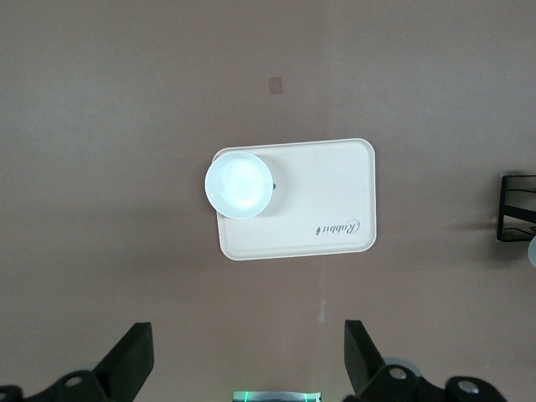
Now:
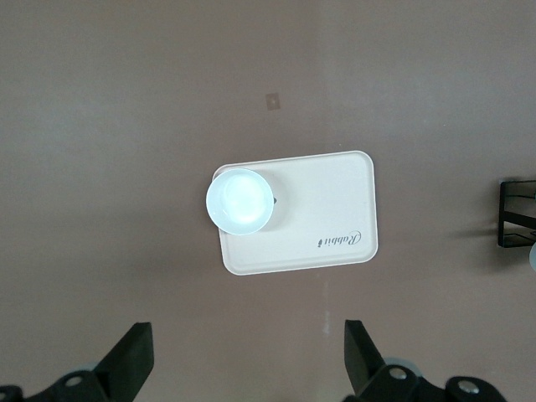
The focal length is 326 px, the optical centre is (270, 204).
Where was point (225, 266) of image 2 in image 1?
[222, 251]
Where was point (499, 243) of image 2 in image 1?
[498, 237]
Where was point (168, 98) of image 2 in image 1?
[170, 78]
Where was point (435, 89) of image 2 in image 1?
[441, 78]
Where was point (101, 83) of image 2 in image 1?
[103, 60]
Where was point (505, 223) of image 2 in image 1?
[505, 217]
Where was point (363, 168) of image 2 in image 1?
[364, 156]
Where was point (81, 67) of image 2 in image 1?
[83, 43]
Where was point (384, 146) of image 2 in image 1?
[387, 134]
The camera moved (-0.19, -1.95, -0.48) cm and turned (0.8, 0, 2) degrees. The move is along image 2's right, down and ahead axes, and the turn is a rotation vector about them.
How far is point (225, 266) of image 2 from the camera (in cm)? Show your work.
In image 1: (222, 251)
Lens distortion: small
Corrected for the turn = (222, 251) rotated by (-0.8, 0, -2) degrees = (224, 257)
Disparity in y = 257 - 266 = -9 px, too small to triangulate
Depth: about 65.2 cm
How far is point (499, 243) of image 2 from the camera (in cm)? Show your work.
In image 1: (498, 237)
Lens distortion: small
Corrected for the turn = (498, 237) rotated by (-0.8, 0, -2) degrees = (499, 234)
Disparity in y = 234 - 243 = -9 px, too small to triangulate
Depth: about 64.0 cm
